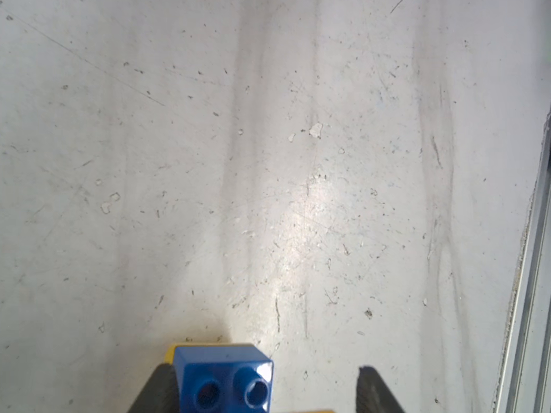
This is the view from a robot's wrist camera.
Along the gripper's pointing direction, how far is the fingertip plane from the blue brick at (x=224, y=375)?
Approximately 0.015 meters.
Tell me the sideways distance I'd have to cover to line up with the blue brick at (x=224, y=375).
0.016 meters to the left.
